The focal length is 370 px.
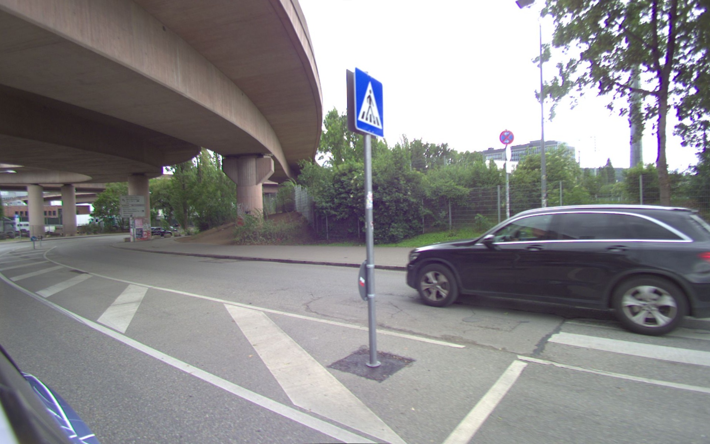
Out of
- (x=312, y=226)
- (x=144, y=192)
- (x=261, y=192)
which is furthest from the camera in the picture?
(x=144, y=192)

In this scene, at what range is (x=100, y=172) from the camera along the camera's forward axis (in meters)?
35.7

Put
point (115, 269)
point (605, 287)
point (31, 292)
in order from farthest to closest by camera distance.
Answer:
point (115, 269) → point (31, 292) → point (605, 287)

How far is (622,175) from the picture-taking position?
1597 centimetres

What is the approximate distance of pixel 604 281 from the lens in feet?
15.7

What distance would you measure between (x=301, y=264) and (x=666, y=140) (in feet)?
42.0

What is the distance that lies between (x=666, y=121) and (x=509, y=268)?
10.5 meters

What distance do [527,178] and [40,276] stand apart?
769 inches

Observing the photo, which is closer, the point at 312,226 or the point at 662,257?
the point at 662,257

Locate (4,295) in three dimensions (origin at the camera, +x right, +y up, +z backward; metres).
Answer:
(-8.01, -1.69, -8.58)

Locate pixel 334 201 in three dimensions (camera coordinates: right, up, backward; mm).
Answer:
(-896, 1083, -21200)

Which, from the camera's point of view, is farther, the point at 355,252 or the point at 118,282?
the point at 355,252

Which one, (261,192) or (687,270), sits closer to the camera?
(687,270)

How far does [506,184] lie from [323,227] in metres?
10.2

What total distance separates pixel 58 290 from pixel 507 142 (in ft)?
39.9

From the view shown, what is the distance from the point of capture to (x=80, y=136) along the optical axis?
2317 cm

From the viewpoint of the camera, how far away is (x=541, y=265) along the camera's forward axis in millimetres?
5261

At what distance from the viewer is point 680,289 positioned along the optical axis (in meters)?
4.39

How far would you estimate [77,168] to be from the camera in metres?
30.7

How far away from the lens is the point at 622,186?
17.3 meters

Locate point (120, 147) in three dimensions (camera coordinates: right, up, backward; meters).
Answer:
(-17.20, 5.37, -27.72)

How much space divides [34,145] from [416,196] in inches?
833

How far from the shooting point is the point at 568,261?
5059mm
